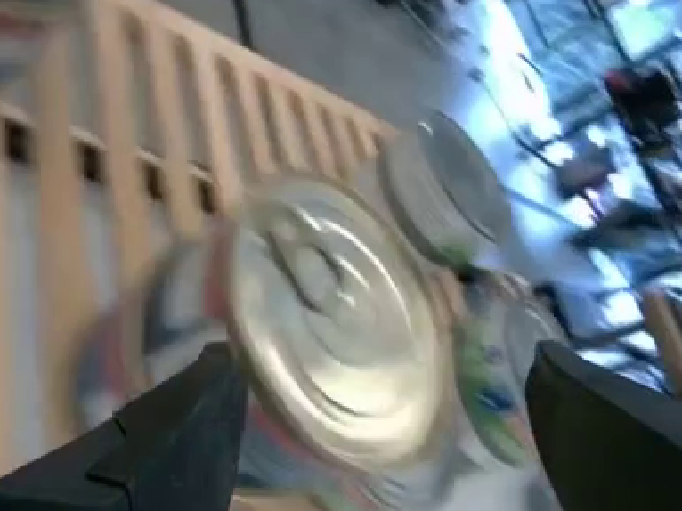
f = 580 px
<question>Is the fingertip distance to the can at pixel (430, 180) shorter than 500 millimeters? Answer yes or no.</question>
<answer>yes</answer>
